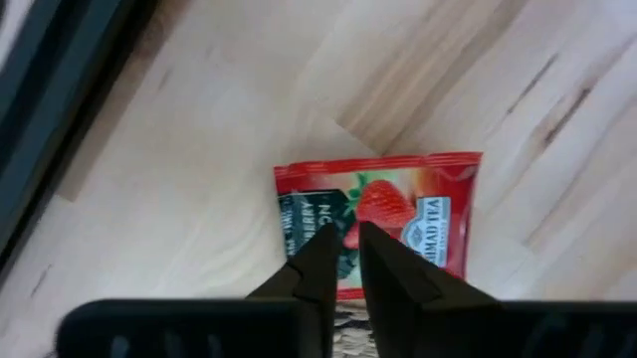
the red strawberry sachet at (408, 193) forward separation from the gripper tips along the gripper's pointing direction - 11 millimetres
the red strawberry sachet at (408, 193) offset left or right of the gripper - right: 22 millimetres
